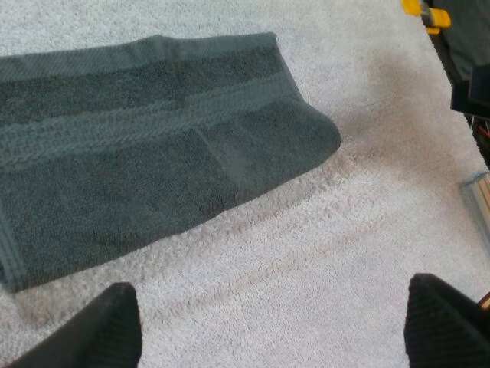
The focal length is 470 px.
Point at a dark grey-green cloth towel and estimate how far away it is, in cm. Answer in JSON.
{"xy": [133, 141], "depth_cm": 32.3}
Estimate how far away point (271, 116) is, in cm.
40.7
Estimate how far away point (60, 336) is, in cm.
7.5
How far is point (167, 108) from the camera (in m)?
0.35
